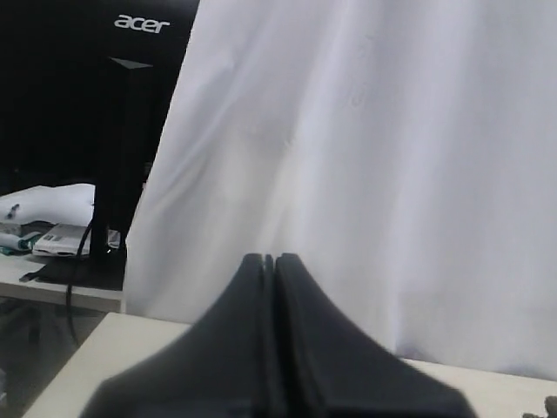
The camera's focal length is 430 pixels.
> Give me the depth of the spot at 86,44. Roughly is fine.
85 cm
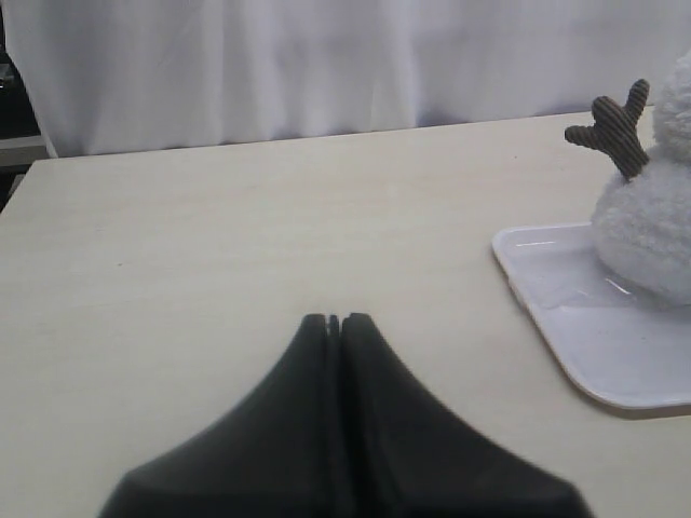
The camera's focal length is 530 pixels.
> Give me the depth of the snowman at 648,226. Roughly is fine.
38 cm
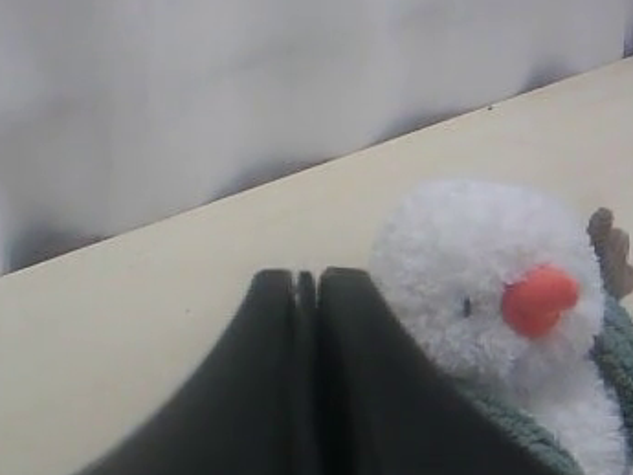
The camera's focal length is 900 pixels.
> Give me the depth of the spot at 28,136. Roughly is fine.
62 cm
